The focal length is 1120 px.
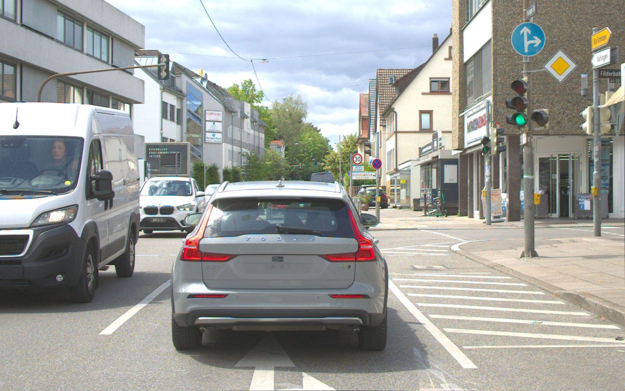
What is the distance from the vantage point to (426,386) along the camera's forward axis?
832 cm

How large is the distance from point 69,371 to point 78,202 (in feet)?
15.7

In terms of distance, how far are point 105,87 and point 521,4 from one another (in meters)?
32.9

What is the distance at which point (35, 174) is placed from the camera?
15040mm

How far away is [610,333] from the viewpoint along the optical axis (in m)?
11.1

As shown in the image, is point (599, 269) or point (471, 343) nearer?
point (471, 343)

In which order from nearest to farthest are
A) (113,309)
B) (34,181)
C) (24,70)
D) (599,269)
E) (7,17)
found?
(113,309), (34,181), (599,269), (7,17), (24,70)

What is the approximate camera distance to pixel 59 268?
12.9 metres

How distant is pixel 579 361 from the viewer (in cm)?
941

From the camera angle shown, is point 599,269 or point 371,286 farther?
point 599,269

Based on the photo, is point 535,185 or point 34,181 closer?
point 34,181

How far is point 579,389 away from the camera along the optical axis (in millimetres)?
8170

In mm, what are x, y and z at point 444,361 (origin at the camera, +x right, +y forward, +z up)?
(1122, 9359, -1417)

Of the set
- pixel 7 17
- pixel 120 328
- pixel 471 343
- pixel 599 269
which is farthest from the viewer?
pixel 7 17

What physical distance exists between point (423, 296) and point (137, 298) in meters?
3.62

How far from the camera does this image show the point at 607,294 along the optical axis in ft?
45.3

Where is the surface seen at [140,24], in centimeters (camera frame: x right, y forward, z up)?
(-1067, 7014, 1044)

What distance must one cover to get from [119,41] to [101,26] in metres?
3.69

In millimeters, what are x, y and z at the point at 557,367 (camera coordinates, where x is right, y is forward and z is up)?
(2023, 9144, -1431)

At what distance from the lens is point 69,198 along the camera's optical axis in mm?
13363

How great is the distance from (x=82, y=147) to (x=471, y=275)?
20.8ft

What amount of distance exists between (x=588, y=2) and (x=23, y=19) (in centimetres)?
2724

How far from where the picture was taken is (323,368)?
9.15 m
